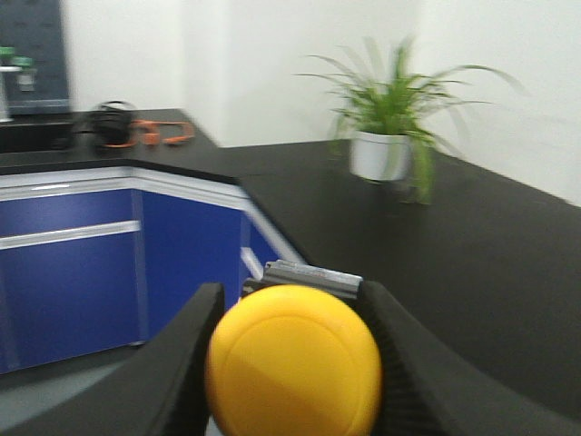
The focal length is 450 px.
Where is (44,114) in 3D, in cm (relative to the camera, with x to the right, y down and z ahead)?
(-96.5, -35.1, 178.2)

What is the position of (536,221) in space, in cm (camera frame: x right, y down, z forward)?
(54.1, 3.8, 100.1)

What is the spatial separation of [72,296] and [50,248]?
7.25 inches

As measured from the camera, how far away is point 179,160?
4.408 ft

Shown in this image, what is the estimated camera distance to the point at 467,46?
142.6 cm

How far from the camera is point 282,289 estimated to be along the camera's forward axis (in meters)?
0.103

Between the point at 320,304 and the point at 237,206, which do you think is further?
the point at 237,206

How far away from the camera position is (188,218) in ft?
4.357

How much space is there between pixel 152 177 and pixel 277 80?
50.7 cm

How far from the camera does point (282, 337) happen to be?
0.316 ft

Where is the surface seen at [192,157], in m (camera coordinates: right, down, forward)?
(-0.302, -0.143, 1.380)

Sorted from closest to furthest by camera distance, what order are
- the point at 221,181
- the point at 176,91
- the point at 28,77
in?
the point at 221,181, the point at 28,77, the point at 176,91

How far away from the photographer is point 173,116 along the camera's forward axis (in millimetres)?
1914

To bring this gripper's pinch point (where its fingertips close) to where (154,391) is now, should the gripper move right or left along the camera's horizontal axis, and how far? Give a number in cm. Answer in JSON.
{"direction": "left", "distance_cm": 2.1}

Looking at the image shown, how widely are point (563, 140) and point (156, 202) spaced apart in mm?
1126

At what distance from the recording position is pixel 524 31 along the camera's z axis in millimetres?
1235

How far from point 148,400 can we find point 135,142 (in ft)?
5.036

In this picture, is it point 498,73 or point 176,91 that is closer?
point 498,73

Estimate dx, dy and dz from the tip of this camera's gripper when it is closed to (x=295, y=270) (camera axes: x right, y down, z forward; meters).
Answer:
(0.001, -0.009, 0.023)

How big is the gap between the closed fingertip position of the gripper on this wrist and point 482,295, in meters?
0.673

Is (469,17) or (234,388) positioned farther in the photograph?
(469,17)

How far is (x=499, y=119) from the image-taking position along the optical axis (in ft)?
4.358

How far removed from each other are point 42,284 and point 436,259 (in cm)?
118.0

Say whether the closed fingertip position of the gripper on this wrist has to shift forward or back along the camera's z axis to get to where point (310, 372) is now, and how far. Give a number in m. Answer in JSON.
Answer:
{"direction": "back", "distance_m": 0.027}

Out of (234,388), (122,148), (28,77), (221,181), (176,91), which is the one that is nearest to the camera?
(234,388)

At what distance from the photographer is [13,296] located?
1.367 m

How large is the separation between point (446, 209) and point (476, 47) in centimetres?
63.8
